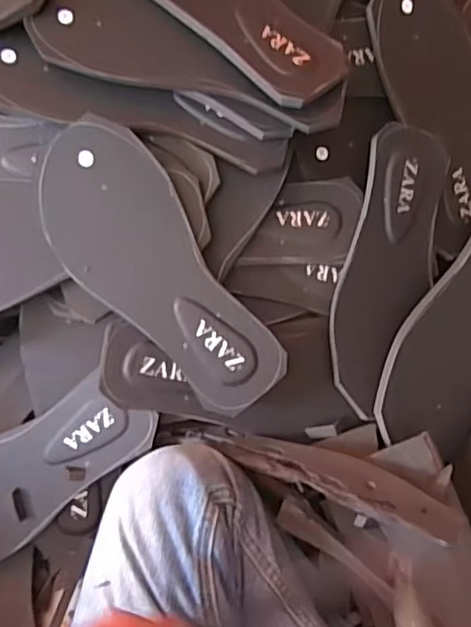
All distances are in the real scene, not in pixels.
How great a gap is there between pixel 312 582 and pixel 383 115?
409 millimetres

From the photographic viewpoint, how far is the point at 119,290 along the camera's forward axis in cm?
46.3

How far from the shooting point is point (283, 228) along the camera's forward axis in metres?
0.509

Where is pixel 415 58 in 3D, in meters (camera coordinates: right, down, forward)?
(0.163, -0.232, 0.514)

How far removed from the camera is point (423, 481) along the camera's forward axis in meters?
0.450

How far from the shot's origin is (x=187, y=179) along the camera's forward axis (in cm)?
46.4

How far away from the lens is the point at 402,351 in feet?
1.588

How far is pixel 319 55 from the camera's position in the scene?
17.64 inches

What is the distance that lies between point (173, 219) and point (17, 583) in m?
0.345

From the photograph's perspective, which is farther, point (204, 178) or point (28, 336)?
point (28, 336)

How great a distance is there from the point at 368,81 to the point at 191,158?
0.188m

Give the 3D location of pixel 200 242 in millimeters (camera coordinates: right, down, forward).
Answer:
(-28, -57, 468)

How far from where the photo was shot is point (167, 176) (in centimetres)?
45.7

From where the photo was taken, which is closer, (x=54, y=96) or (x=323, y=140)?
(x=54, y=96)

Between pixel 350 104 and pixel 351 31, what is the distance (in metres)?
0.066

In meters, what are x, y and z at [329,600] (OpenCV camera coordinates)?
(0.075, 0.228, 0.468)

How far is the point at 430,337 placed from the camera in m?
0.490

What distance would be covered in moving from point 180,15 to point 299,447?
362 millimetres

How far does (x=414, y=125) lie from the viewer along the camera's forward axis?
505 mm

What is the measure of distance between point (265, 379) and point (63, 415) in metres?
0.175

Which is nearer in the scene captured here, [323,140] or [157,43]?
[157,43]
